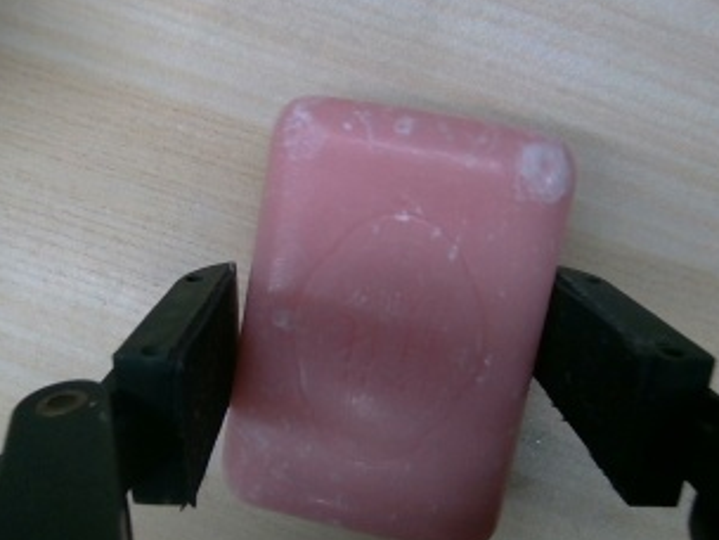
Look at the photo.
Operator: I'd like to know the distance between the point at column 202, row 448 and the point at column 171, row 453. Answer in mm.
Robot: 7mm
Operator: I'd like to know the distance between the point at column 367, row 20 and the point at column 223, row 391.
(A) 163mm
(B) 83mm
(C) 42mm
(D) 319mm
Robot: (B) 83mm
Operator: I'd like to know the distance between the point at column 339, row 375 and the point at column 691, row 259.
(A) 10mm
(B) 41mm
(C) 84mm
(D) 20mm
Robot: (C) 84mm
